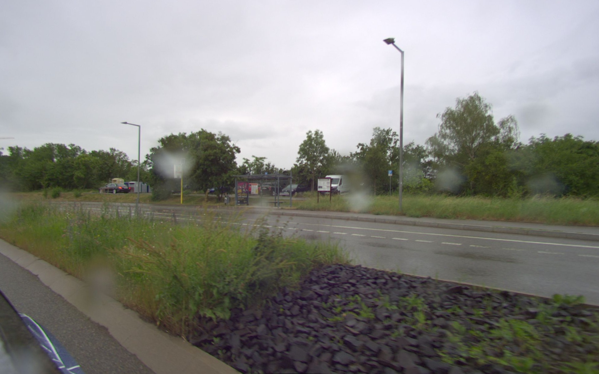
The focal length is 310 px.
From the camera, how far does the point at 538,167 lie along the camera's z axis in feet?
79.6

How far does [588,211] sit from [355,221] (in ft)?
28.5

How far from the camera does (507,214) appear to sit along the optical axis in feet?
40.4

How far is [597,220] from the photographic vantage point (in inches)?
403

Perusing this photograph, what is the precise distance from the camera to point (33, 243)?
303 inches

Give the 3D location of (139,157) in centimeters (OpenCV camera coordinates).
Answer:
(-1677, -299, 3364)

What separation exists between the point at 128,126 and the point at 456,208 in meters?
31.5

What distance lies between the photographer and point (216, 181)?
27.3 meters

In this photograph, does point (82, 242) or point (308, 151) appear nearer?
point (82, 242)

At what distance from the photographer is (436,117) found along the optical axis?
110ft

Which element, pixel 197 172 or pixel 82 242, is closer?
pixel 82 242

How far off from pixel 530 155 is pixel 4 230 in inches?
1348

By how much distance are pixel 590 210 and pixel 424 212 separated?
5678mm

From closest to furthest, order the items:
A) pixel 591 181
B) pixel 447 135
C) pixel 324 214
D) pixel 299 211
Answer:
pixel 324 214, pixel 299 211, pixel 591 181, pixel 447 135

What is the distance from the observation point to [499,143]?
29.2 meters

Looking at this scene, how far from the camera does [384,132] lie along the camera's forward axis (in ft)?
182

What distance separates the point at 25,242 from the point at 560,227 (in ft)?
52.5

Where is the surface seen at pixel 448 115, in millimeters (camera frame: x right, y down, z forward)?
(16473, -7303, 33299)

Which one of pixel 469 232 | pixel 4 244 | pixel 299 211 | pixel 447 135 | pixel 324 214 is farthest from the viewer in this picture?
pixel 447 135

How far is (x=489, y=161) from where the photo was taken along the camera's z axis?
27.7 meters

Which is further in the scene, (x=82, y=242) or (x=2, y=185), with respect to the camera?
(x=2, y=185)

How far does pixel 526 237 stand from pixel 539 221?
2.50 m

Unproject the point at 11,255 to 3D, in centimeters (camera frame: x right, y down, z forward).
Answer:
(-668, 160, 734)
